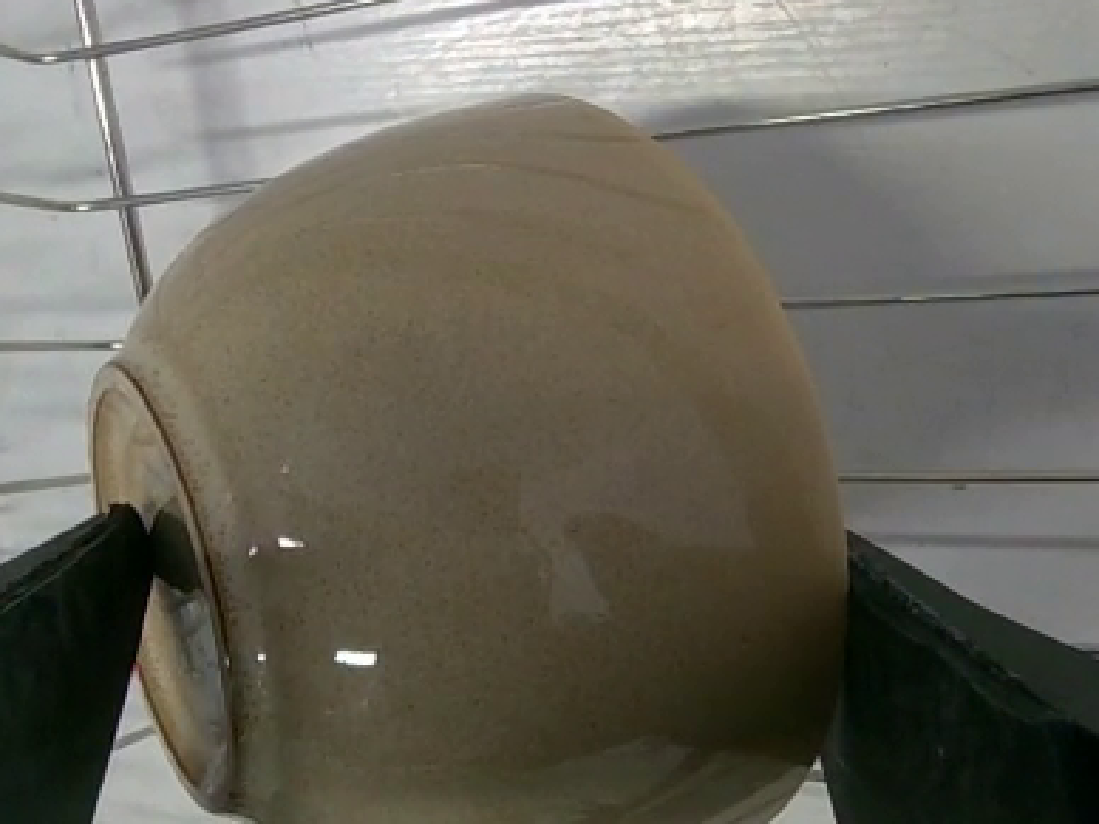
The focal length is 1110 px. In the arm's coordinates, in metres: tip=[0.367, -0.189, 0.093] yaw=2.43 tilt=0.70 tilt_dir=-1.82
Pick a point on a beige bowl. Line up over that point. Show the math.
Beige bowl: pixel (463, 428)
Spot straight below the gripper: (467, 538)
Gap right in the image ≈ 0.012 m
Gap up in the image ≈ 0.025 m
Image right, in the arm's axes = (cos(yaw), sin(yaw)) = (cos(2.43), sin(2.43)) = (-0.757, 0.653)
Image up, in the arm's axes = (-sin(yaw), cos(yaw)) = (-0.653, -0.757)
Move = gap right · image right + gap up · image up = 0.012 · (-0.757, 0.653) + 0.025 · (-0.653, -0.757) = (-0.025, -0.011) m
Goal = tip + move = (0.367, -0.189) + (-0.025, -0.011) = (0.342, -0.200) m
Distance to move = √((-0.025)² + (-0.011)²) = 0.027 m
Lined up before the move (within 0.02 m)? 0.027 ≥ 0.02, so no
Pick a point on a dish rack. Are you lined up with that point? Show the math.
Dish rack: pixel (885, 24)
Spot straight below the gripper: (467, 538)
Gap right in the image ≈ 0.043 m
Gap up in the image ≈ 0.071 m
Image right, in the arm's axes = (cos(yaw), sin(yaw)) = (cos(2.43), sin(2.43)) = (-0.757, 0.653)
Image up, in the arm's axes = (-sin(yaw), cos(yaw)) = (-0.653, -0.757)
Move = gap right · image right + gap up · image up = 0.043 · (-0.757, 0.653) + 0.071 · (-0.653, -0.757) = (-0.079, -0.026) m
Goal = tip + move = (0.367, -0.189) + (-0.079, -0.026) = (0.288, -0.215) m
Distance to move = √((-0.079)² + (-0.026)²) = 0.083 m
Lined up (within 0.02 m)? 0.083 ≥ 0.02, so no
